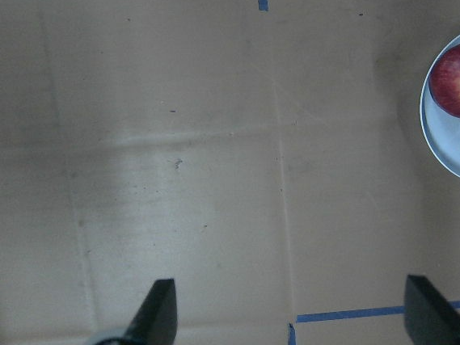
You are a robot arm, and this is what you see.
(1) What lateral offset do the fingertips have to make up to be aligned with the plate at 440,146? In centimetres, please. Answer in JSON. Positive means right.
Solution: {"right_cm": 19.1}
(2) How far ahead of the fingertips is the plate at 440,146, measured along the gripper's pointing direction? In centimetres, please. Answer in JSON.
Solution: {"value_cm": 26.8}
